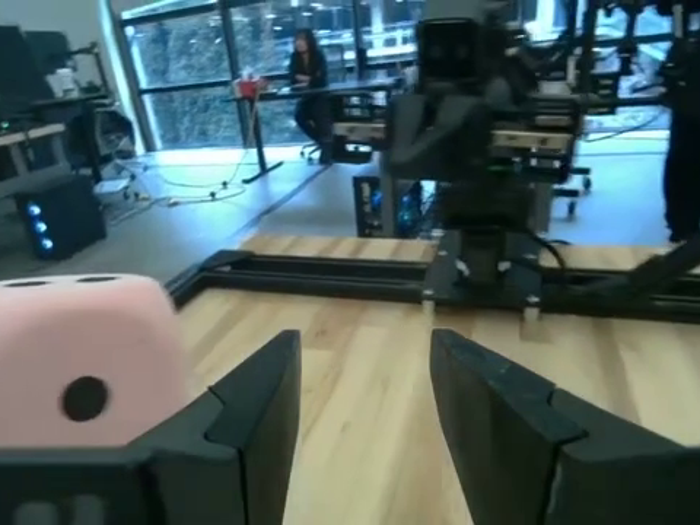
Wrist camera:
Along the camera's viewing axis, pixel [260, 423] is 0.2 ft out.
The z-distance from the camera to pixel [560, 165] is 1.1 ft.
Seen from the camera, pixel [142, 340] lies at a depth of 0.6 ft.
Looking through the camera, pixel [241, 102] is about 15.4 ft away.
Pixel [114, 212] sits 12.7 ft from the camera.
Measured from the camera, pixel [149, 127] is 16.9 ft away.
